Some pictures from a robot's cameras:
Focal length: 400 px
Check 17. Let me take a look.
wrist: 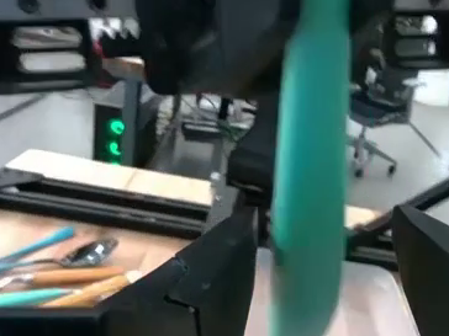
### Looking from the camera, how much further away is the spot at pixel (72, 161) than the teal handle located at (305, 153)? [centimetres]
That's about 66.8 centimeters.

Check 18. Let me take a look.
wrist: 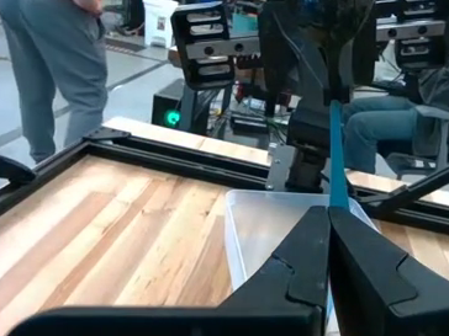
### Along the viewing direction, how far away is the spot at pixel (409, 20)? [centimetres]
Around 25.1 centimeters.

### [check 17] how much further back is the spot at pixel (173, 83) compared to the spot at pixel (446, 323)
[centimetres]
It's 5.9 centimeters deeper.

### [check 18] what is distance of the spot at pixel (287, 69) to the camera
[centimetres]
Around 25.0 centimeters.

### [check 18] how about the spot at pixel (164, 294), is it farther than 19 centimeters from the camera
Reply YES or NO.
YES

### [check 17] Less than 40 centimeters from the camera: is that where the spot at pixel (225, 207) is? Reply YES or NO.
NO

